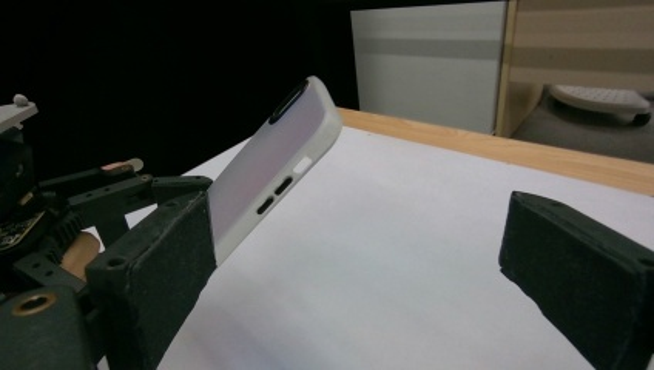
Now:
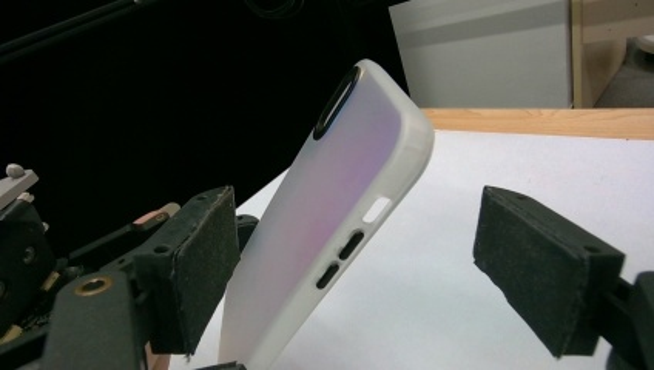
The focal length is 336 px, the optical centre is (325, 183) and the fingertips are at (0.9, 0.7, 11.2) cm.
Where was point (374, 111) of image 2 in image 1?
[310, 110]
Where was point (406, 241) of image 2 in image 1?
[329, 221]
